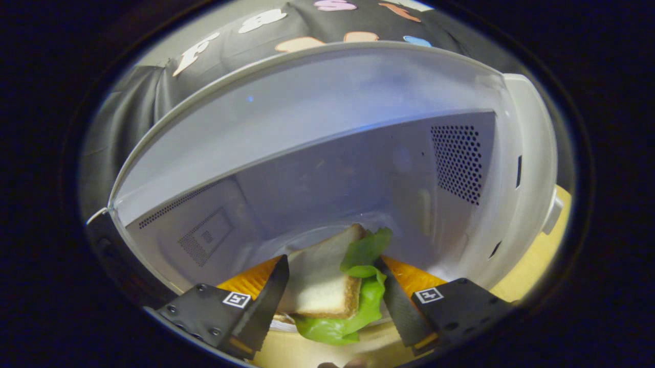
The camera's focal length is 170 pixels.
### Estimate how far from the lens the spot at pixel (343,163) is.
I'd say 0.311 m.

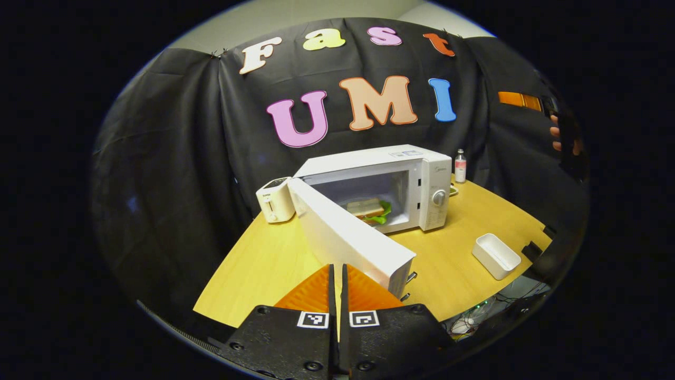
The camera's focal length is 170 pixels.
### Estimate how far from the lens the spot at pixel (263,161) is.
I'd say 0.831 m.

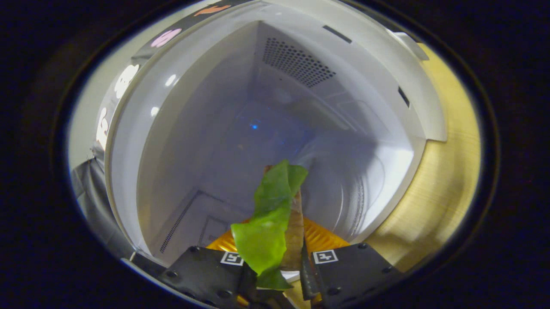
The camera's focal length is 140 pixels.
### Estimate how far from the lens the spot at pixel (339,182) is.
I'd say 0.177 m.

